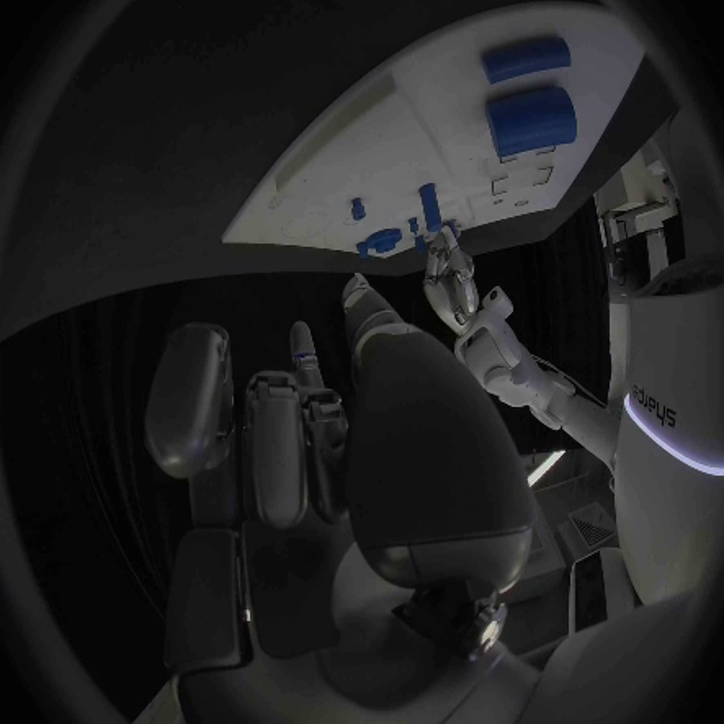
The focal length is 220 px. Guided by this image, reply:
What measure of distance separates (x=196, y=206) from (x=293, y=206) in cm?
9.5

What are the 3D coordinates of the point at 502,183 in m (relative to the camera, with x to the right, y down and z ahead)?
(0.148, -0.149, 0.173)

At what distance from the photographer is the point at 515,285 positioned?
1177 mm

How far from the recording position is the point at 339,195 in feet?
0.578

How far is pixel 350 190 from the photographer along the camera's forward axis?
0.172m

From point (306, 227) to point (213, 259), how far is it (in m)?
0.136

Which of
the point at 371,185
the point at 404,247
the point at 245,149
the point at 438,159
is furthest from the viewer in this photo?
the point at 404,247

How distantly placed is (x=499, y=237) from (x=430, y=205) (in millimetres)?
453

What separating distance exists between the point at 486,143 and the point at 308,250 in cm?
29.5

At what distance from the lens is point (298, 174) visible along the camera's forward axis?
132mm

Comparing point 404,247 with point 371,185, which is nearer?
point 371,185

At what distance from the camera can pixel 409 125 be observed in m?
0.107

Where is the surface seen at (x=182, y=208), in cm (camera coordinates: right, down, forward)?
(-15.7, -11.0, 13.5)

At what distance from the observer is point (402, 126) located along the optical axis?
108mm

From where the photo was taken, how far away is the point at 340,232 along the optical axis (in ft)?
0.992

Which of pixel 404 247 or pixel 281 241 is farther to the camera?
pixel 404 247

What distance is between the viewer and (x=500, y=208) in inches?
10.79
